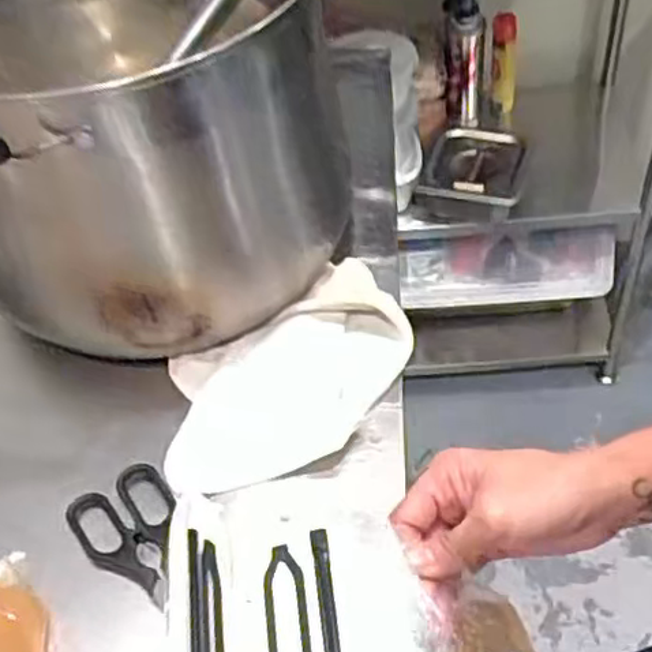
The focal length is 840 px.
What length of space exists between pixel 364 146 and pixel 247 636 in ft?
2.585

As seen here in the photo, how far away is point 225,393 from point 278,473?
0.268 ft

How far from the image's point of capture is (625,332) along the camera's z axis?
1568 millimetres

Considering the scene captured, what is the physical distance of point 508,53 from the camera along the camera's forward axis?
58.47 inches

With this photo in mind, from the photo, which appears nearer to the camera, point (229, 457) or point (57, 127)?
point (57, 127)

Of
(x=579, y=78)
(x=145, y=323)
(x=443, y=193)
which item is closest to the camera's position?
(x=145, y=323)

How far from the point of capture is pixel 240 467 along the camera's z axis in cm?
60.9

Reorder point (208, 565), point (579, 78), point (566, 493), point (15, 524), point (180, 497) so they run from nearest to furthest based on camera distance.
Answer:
point (566, 493), point (208, 565), point (180, 497), point (15, 524), point (579, 78)

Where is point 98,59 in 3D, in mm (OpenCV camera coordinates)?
(-202, -236, 829)

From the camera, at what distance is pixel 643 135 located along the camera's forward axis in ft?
5.386

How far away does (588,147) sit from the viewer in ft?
5.423

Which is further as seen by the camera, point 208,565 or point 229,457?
point 229,457

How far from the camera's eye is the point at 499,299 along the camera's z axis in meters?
1.374

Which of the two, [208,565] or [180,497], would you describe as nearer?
[208,565]

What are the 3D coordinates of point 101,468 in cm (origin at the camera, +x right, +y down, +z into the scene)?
(-17.1, 11.1, 65.7)

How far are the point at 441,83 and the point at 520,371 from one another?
20.46 inches

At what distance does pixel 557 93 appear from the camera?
5.088ft

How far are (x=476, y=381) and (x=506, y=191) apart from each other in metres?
0.391

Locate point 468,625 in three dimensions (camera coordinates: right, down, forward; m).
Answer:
(0.072, 0.152, 0.407)

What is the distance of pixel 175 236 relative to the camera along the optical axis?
623 millimetres

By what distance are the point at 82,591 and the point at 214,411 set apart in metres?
0.196

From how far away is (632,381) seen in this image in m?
1.572
